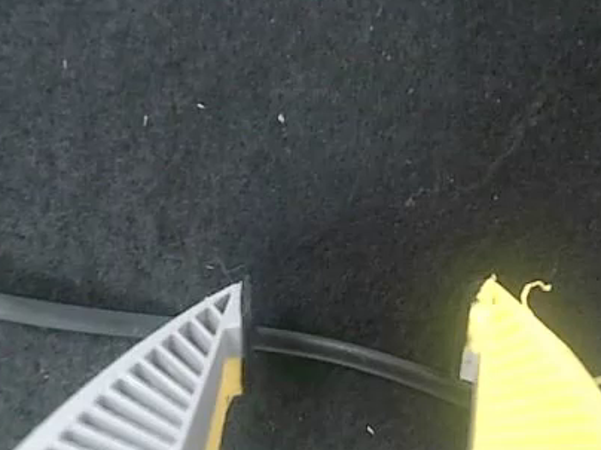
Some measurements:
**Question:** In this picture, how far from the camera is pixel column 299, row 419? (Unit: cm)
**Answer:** 13.5 cm

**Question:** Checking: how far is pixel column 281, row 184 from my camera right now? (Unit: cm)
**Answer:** 13.3 cm

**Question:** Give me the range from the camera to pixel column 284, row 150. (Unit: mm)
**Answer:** 133 mm

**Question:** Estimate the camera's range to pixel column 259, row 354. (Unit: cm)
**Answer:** 13.4 cm

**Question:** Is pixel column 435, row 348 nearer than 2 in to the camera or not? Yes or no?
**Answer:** no

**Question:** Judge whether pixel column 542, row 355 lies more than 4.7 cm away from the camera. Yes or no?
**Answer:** yes

